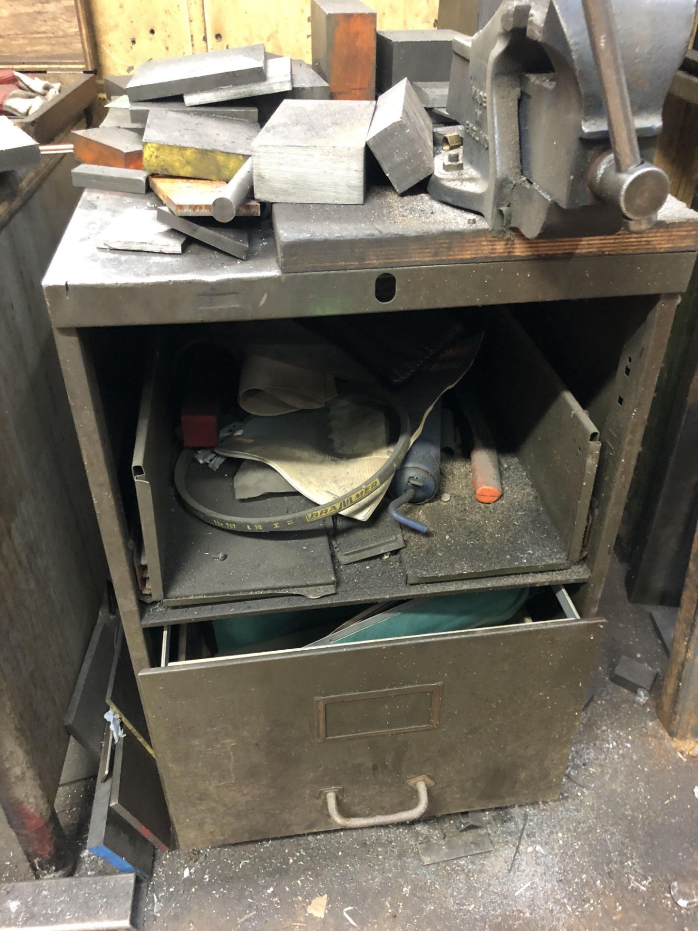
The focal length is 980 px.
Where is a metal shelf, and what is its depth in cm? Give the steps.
Location: (361, 592)
Endpoints: (141, 618), (588, 570)
Apparent size = √((588 - 141)² + (618 - 570)²) = 450 px
Real size ≈ 40.7 cm
Distance from the camera = focal length × real size / apparent size = 980 × 40.7 / 450 = 88.6 cm
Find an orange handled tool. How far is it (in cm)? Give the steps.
Location: (481, 452)
Endpoints: (464, 388), (492, 503)
Apparent size = √((492 - 464)² + (503 - 388)²) = 118 px
Real size ≈ 12.0 cm
Distance from the camera = focal length × real size / apparent size = 980 × 12.0 / 118 = 99.7 cm
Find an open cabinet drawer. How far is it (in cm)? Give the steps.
Location: (371, 727)
Endpoints: (158, 761), (582, 690)
Apparent size = √((582 - 158)² + (761 - 690)²) = 430 px
Real size ≈ 41.9 cm
Distance from the camera = focal length × real size / apparent size = 980 × 41.9 / 430 = 95.5 cm
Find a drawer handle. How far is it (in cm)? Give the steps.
Location: (383, 818)
Endpoints: (330, 817), (428, 800)
Apparent size = √((428 - 330)² + (817 - 800)²) = 99 px
Real size ≈ 10.1 cm
Distance from the camera = focal length × real size / apparent size = 980 × 10.1 / 99 = 100.0 cm
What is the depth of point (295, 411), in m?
0.988
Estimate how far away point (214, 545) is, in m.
0.909
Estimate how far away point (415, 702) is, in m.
0.946
